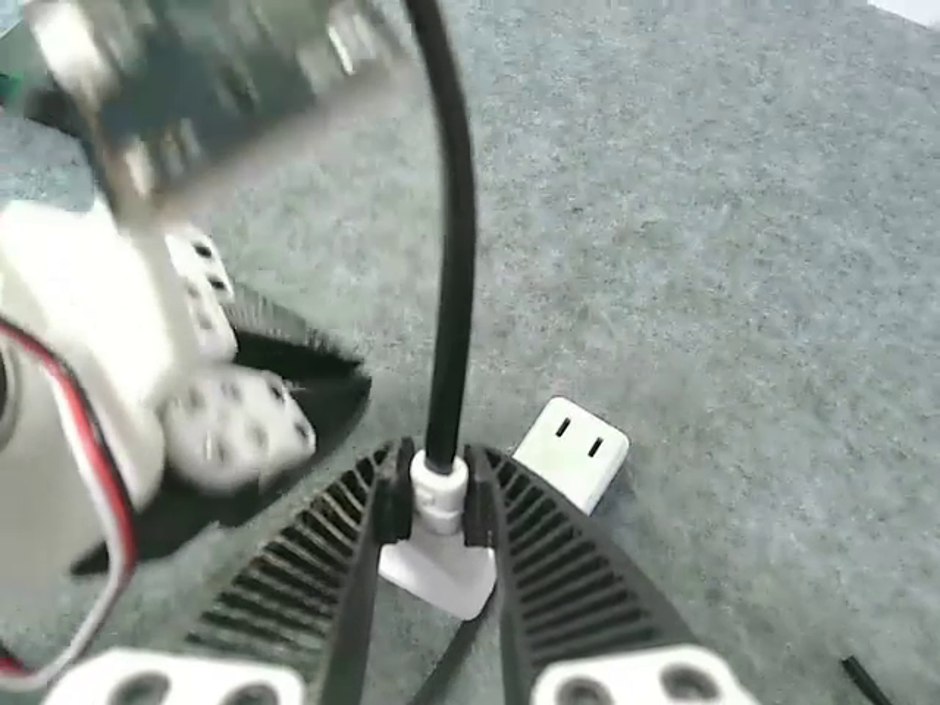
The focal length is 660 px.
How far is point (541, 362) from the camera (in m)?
0.271
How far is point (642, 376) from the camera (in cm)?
26.7
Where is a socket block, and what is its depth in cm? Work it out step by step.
Position in the image: (572, 450)
Edge pixels: (534, 425), (613, 478)
Size in the image = sqrt((613 - 534)**2 + (478 - 425)**2) = 95 px
Actual size ~ 3.2 cm
Distance = focal length * actual size / size in the image = 660 * 3.2 / 95 = 22.2 cm
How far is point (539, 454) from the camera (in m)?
0.225
